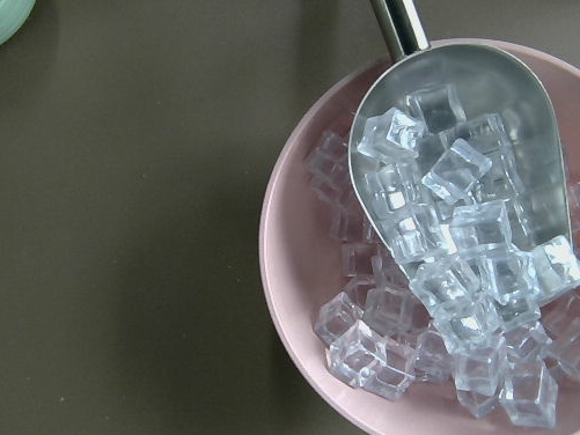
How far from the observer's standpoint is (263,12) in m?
0.372

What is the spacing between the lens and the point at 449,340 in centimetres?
25.9

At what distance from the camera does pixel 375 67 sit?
26.1 cm

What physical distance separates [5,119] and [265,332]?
0.230 m

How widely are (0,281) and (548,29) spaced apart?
1.329ft

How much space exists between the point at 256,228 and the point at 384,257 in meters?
0.095

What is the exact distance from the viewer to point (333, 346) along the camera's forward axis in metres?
0.285

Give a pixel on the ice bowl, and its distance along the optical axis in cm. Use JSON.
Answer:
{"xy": [290, 288], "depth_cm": 28.1}

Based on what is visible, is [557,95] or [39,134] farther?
[39,134]

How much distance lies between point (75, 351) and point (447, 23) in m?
0.331

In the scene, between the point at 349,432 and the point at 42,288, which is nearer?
the point at 349,432

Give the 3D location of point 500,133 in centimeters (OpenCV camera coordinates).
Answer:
(10.4, -4.2, 26.0)

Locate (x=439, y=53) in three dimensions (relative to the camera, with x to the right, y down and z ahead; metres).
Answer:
(0.069, -0.075, 0.243)

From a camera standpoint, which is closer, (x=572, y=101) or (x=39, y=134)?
(x=572, y=101)

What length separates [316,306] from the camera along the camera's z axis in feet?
1.011

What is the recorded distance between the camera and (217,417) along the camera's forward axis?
344 millimetres

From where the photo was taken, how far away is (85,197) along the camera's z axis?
36.5 cm

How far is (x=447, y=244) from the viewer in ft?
0.835
